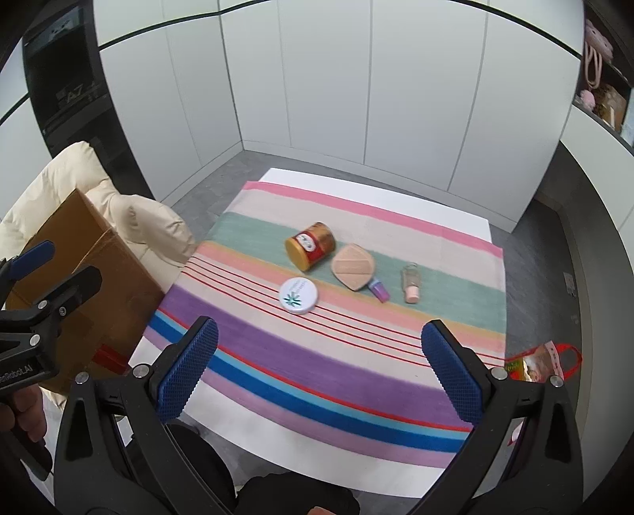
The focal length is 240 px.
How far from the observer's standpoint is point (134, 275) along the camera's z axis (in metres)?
0.301

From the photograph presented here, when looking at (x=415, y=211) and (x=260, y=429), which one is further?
(x=415, y=211)

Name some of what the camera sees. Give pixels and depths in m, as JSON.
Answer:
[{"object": "peach makeup sponge", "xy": [353, 267], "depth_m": 0.353}, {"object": "white table", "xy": [277, 176], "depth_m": 0.566}, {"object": "striped cloth", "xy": [317, 369], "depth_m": 0.295}, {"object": "open cardboard box", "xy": [122, 290], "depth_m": 0.285}, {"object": "pink cap", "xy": [412, 296], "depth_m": 0.335}, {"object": "cream padded chair", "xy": [131, 214], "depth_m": 0.434}]

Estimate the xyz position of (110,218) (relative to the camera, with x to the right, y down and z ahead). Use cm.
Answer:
(-56.4, -8.5, 48.3)

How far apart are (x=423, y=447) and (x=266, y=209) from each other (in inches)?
19.55

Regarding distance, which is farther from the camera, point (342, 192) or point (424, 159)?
point (424, 159)

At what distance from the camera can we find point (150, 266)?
464 millimetres

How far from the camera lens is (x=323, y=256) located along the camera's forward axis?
1.257 feet

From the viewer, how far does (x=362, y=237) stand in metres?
0.436

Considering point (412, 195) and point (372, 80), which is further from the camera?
point (412, 195)

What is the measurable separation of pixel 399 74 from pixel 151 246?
109.3cm

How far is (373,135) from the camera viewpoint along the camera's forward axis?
3.597 ft

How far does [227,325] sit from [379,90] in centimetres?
108.8

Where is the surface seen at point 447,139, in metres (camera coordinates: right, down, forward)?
(0.584, -0.499, 0.912)

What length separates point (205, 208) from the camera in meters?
1.217

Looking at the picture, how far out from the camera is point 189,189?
1.329 metres

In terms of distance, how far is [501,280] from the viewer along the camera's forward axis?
0.360 metres

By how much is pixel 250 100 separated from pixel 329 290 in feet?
4.566
